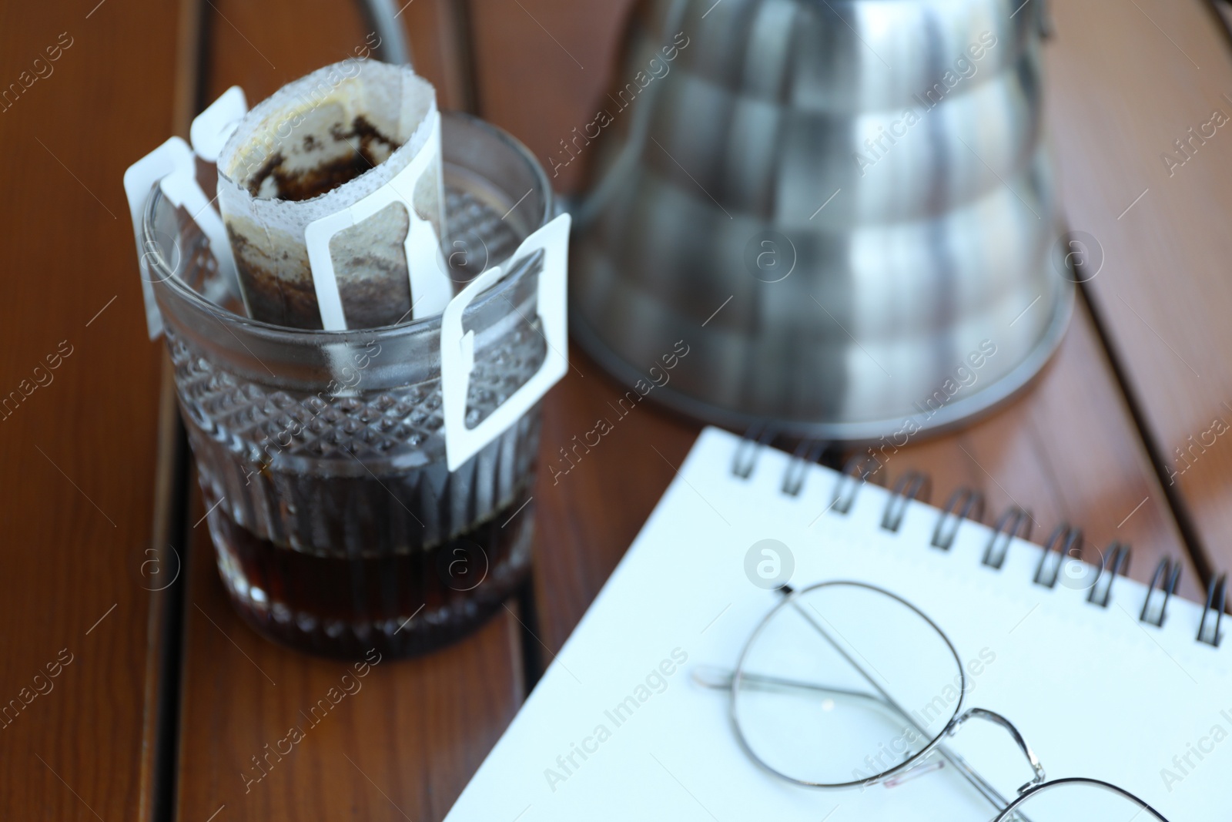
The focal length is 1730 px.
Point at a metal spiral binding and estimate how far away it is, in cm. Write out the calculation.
Location: (1002, 529)
Edges: (739, 444), (1223, 610)
Size in pixels = √((1223 − 739)² + (610 − 444)²) = 512 px
True size ≈ 11.5 cm
Depth = focal length × true size ÷ size in pixels = 1730 × 11.5 ÷ 512 = 38.9 cm
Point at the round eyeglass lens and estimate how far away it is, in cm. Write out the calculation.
Location: (843, 686)
Edges: (732, 710), (959, 661)
Size in pixels = √((959 − 732)² + (710 − 661)²) = 232 px
True size ≈ 4.8 cm
Depth = focal length × true size ÷ size in pixels = 1730 × 4.8 ÷ 232 = 35.8 cm
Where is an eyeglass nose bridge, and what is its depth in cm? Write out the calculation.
Location: (1012, 733)
Edges: (966, 710), (1045, 776)
Size in pixels = √((1045 − 966)² + (776 − 710)²) = 103 px
True size ≈ 2.1 cm
Depth = focal length × true size ÷ size in pixels = 1730 × 2.1 ÷ 103 = 35.3 cm
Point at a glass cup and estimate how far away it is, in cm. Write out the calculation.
Location: (363, 431)
Edges: (319, 653), (445, 117)
Size in pixels = √((445 − 319)² + (653 − 117)²) = 551 px
True size ≈ 11.0 cm
Depth = focal length × true size ÷ size in pixels = 1730 × 11.0 ÷ 551 = 34.5 cm
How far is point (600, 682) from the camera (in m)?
0.35
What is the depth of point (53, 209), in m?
0.46
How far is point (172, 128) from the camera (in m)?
0.48
